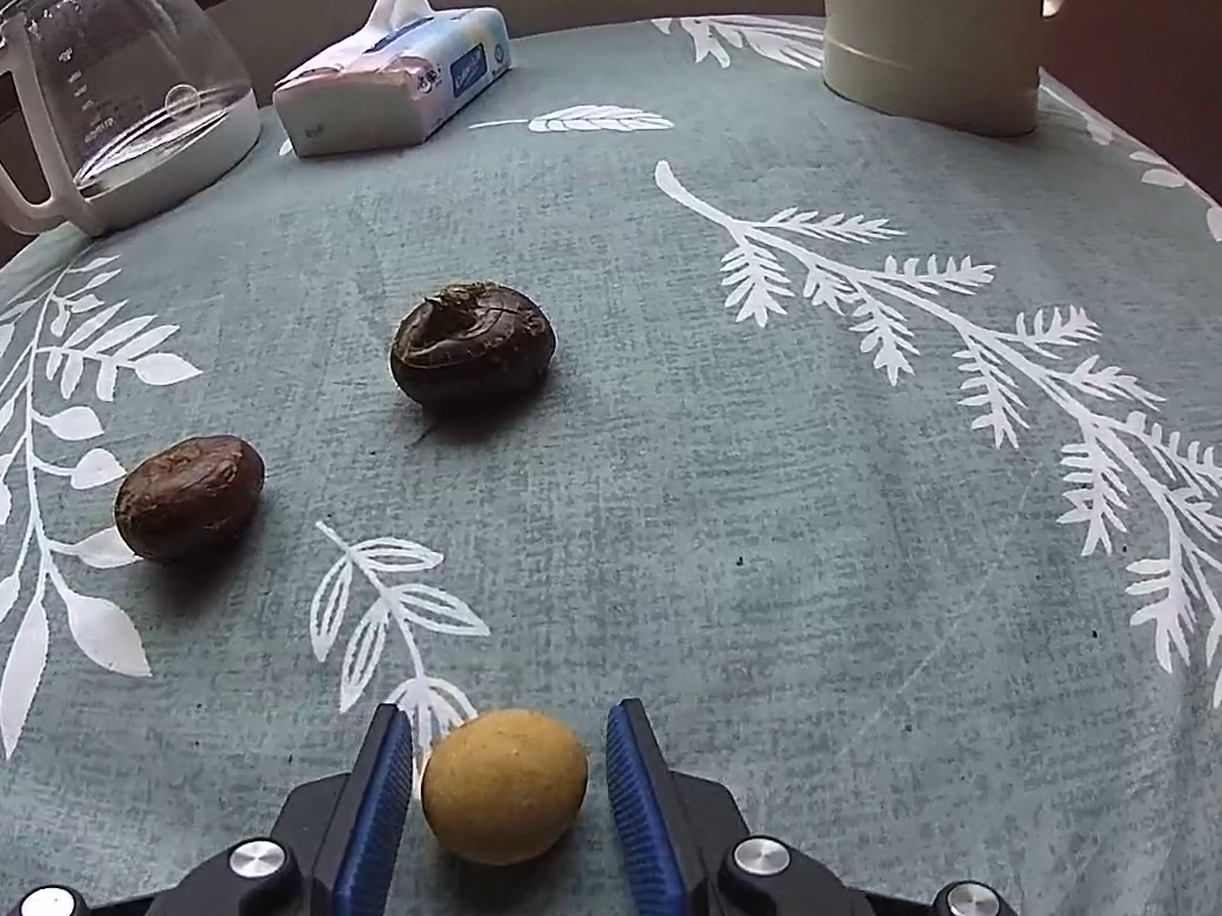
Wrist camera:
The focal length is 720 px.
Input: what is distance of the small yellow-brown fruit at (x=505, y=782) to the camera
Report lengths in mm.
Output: 106
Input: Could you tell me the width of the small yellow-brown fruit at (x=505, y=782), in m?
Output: 0.026
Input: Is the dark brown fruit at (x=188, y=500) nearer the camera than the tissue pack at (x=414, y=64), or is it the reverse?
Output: dark brown fruit
